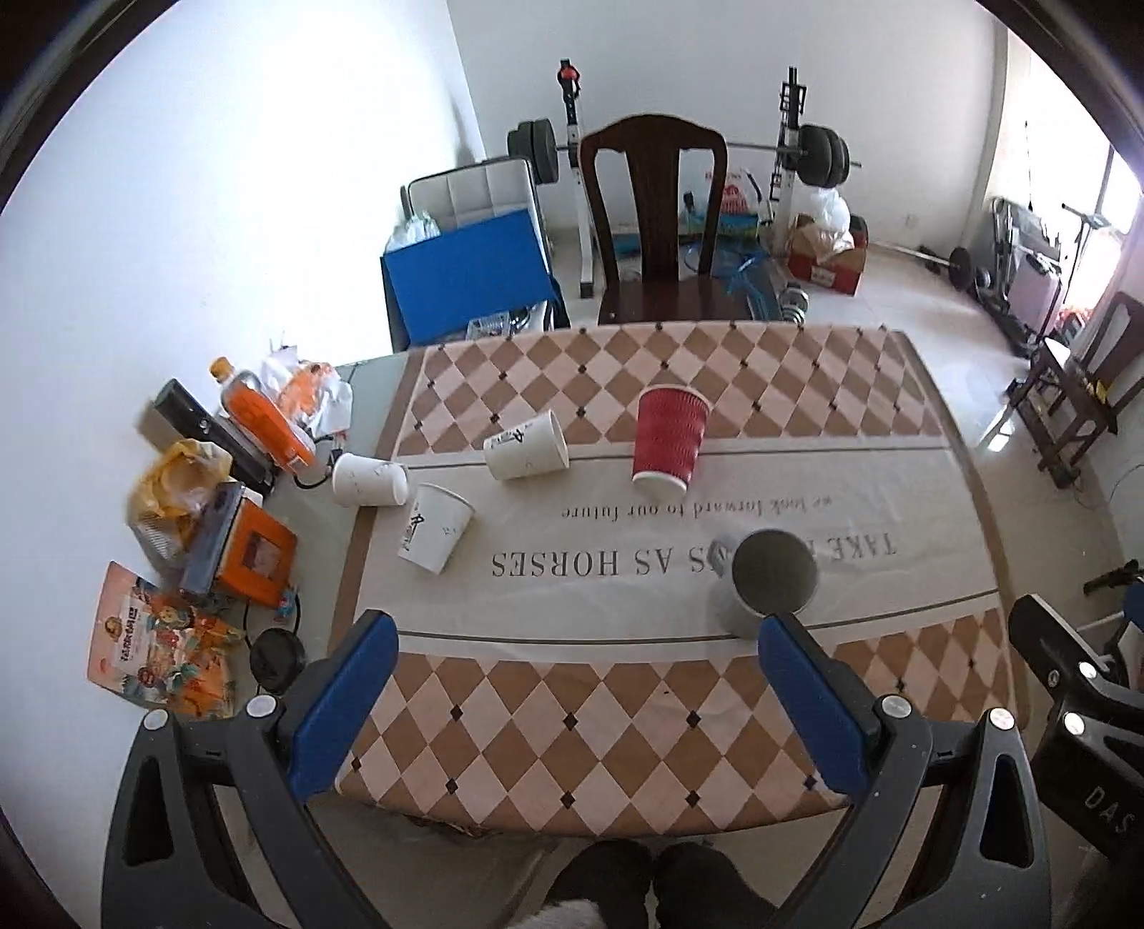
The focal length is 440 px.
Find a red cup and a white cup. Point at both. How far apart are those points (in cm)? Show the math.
Red cup: pixel (673, 414), depth ≈ 47.3 cm
White cup: pixel (438, 517), depth ≈ 46.4 cm
Offset in the image plane ≈ 28.1 cm
Depth offset = 47.3 − 46.4 = 0.9 cm
Straight-line distance = √(offset in the image plane² + depth offset²) = √(28.1² + 0.9²) = 28.1 cm
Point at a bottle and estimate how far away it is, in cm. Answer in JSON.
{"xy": [292, 449], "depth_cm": 56.2}
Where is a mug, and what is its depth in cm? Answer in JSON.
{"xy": [768, 572], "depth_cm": 37.7}
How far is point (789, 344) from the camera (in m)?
0.61
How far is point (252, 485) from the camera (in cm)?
55.9
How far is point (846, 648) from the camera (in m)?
0.38
